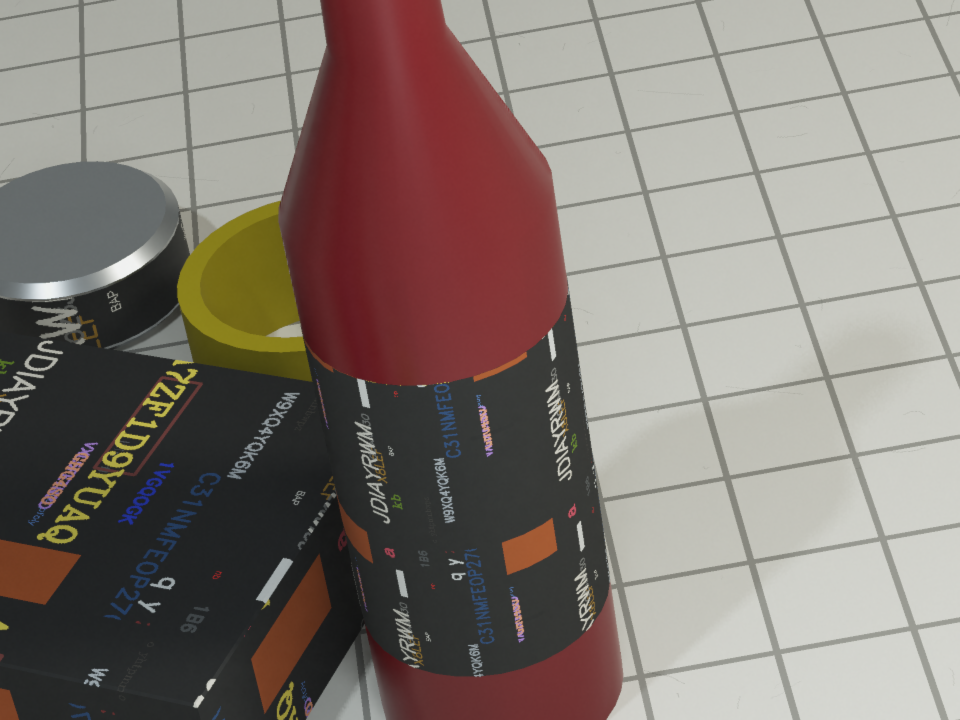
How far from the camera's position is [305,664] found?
921 millimetres

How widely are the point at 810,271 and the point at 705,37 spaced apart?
0.550ft

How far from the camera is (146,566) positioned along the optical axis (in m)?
0.908

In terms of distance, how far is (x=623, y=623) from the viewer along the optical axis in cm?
94.3

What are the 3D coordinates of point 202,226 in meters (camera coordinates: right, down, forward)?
(-0.107, -0.051, 1.149)

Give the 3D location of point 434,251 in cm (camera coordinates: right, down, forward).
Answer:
(-1.2, -2.9, 78.5)

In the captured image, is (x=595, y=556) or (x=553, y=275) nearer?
(x=553, y=275)

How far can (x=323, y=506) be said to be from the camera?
36.20 inches

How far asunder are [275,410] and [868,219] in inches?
10.14

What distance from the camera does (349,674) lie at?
3.090 ft

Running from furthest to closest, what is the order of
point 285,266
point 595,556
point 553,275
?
point 285,266
point 595,556
point 553,275

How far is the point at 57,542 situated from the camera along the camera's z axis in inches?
36.33

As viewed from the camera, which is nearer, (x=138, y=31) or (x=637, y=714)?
(x=637, y=714)

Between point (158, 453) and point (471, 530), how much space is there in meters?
0.150

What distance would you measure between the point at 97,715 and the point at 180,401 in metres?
0.130

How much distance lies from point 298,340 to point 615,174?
0.619ft

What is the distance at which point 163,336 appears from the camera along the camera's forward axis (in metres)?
1.097

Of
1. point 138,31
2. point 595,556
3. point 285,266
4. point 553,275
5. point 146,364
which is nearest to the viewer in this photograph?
point 553,275

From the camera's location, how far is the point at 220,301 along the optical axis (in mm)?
1060

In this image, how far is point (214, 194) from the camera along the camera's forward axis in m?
1.166

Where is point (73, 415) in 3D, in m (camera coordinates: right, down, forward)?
(-0.133, 0.018, 0.973)

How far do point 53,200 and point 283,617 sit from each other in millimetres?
272

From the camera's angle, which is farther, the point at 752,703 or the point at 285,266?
the point at 285,266
